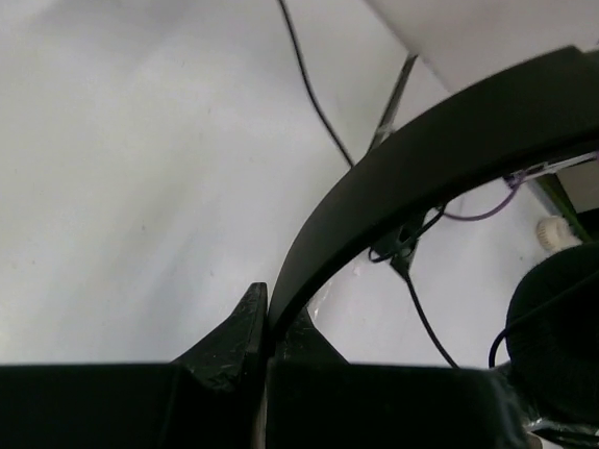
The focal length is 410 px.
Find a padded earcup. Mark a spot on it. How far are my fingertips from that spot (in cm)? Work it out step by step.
Where the fingertips would meet: pixel (277, 298), depth ≈ 14.9 cm
Padded earcup: pixel (568, 350), depth ≈ 15.2 cm
Ahead = object depth - fingertip depth = 15.2 - 14.9 = 0.3 cm
Right of the fingertips ≈ 10.9 cm
Down from the fingertips ≈ 2.0 cm
Total distance = √(ahead² + right² + down²) = √(0.3² + 10.9² + 2.0²) = 11.1 cm
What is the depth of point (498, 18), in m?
0.623
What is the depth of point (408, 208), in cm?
6.9
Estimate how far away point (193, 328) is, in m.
0.394
